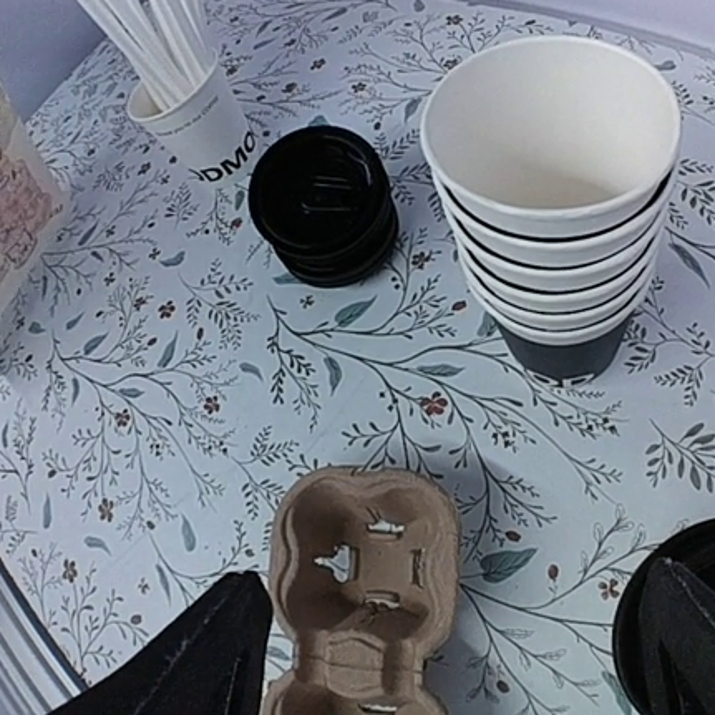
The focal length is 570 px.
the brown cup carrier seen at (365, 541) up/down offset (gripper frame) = Down 167 millimeters
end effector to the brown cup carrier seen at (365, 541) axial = 163 millimeters
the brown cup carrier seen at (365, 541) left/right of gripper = Left
